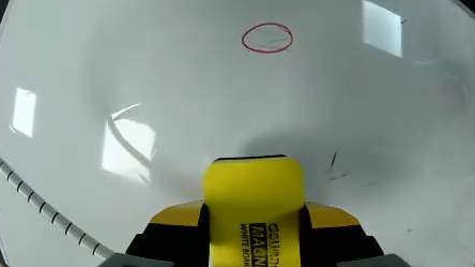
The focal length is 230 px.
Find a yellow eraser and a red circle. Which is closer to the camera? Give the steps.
Yellow eraser: pixel (253, 195), depth ≈ 9.6 cm
Red circle: pixel (276, 50), depth ≈ 17.2 cm
Depths: 9.6 < 17.2
Closer: yellow eraser
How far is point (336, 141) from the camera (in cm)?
17.2
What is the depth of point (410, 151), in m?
0.18
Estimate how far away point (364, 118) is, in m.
0.18
